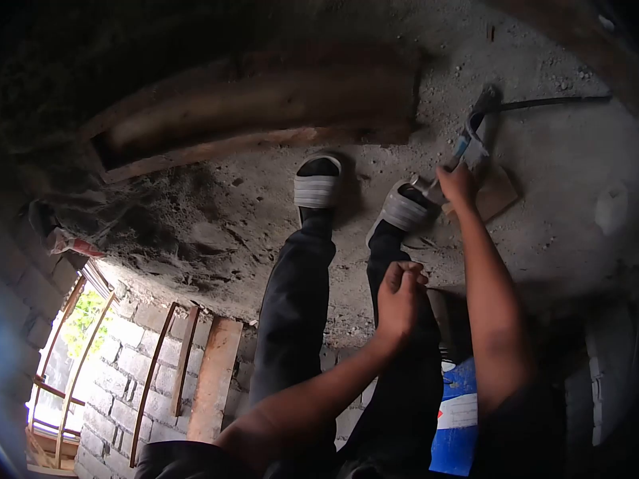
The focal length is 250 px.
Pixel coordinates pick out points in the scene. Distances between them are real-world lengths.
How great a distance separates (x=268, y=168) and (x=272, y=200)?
0.348 ft

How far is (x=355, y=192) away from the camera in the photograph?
0.66m

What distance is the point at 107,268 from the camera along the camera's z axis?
1273mm

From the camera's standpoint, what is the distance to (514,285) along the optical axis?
278 millimetres

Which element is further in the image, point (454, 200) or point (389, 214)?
point (389, 214)

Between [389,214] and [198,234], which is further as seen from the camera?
[198,234]

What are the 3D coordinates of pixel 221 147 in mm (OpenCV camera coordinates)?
(-220, -207, 493)

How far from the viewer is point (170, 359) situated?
1.30 m

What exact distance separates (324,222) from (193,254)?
22.81 inches

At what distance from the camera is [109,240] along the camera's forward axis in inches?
29.66

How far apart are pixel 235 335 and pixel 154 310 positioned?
0.78 m

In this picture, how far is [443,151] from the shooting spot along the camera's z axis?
53.0 centimetres

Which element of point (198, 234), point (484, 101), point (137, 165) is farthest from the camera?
point (198, 234)

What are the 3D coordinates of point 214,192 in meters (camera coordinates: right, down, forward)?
(-0.332, -0.149, 0.717)

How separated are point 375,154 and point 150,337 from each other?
5.914 ft

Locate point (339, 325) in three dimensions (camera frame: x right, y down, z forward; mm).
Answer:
(112, 467, 1279)

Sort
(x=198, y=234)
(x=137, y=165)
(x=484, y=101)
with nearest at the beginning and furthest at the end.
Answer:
1. (x=484, y=101)
2. (x=137, y=165)
3. (x=198, y=234)

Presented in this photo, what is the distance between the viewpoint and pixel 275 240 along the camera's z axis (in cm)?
84.3

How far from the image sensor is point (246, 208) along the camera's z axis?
0.75 meters

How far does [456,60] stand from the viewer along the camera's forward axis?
360mm

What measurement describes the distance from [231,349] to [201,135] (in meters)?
1.22

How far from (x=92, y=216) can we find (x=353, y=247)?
1.02 metres
